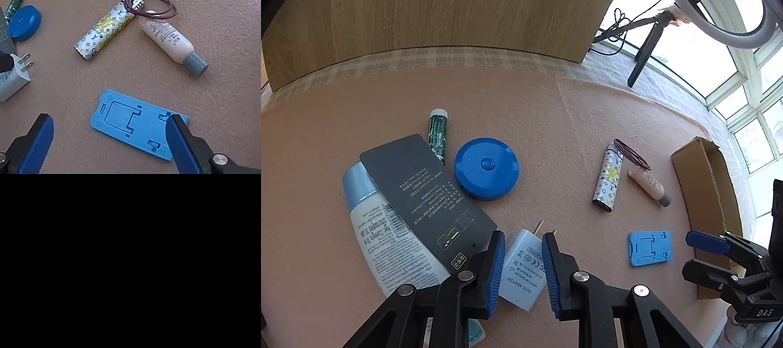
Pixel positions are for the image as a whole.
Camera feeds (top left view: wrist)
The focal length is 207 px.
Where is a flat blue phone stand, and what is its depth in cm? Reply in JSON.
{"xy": [134, 122], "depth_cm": 16.0}
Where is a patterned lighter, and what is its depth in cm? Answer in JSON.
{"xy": [104, 30], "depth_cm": 19.8}
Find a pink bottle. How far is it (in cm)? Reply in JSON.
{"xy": [169, 40], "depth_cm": 16.0}
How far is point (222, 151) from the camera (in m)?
0.130
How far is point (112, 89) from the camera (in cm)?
18.3
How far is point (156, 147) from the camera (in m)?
0.145
